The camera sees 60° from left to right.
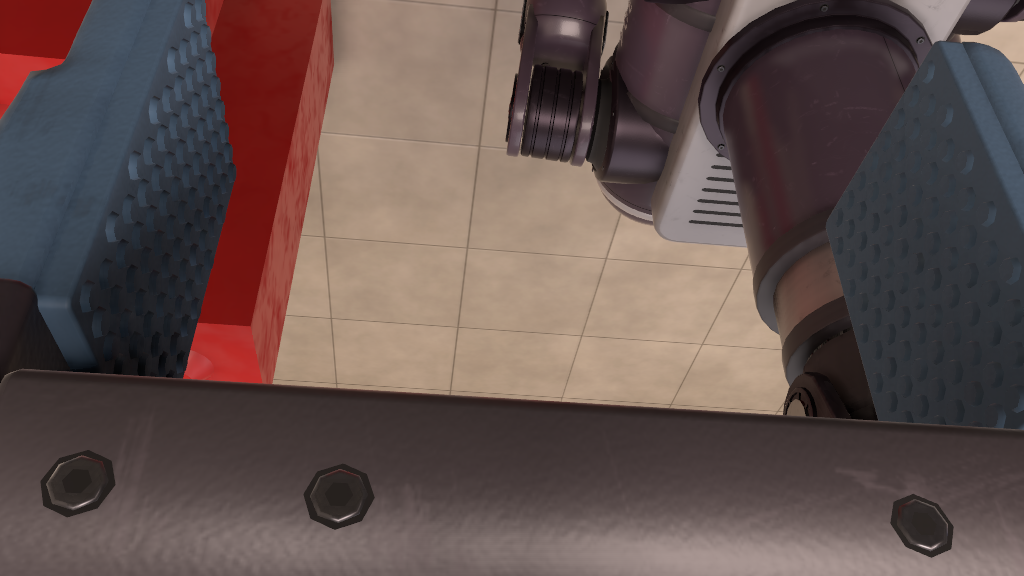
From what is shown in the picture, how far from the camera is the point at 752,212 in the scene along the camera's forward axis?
2.228 ft

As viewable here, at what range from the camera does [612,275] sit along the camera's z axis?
1.969 m

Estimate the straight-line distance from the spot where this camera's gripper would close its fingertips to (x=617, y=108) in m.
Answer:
0.767

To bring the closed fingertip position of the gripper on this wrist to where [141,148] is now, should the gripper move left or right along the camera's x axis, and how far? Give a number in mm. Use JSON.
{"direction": "left", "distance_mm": 46}

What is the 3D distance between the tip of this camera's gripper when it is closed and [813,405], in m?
0.473

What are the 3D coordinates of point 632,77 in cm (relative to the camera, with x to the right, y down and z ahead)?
(11.7, -20.4, 86.4)

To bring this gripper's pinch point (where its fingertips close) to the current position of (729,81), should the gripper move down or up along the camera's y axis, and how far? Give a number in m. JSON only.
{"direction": "up", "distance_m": 0.148}

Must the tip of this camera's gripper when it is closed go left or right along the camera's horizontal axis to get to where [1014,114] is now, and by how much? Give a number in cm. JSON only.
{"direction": "right", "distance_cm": 5.5}

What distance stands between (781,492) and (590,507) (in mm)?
15

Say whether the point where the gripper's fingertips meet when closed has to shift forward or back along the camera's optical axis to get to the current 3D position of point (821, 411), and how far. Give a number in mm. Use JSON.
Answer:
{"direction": "forward", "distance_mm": 417}

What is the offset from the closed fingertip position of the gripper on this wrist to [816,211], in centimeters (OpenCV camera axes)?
(20.3, -2.7, 48.5)

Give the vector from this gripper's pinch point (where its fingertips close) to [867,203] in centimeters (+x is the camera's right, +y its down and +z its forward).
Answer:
(4.7, 1.3, 0.5)

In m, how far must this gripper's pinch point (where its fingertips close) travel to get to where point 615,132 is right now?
0.767

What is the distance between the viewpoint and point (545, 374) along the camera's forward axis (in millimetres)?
2304

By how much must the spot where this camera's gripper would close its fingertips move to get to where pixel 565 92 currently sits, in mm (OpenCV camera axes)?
(47, -169, 761)

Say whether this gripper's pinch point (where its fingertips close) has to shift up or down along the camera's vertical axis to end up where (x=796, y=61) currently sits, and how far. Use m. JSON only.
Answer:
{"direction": "up", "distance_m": 0.151}

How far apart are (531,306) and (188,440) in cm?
200.2

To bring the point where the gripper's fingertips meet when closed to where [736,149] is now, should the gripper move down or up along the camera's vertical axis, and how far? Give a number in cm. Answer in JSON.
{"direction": "up", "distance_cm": 8.7}

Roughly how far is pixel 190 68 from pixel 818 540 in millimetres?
88

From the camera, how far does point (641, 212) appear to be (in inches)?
38.29
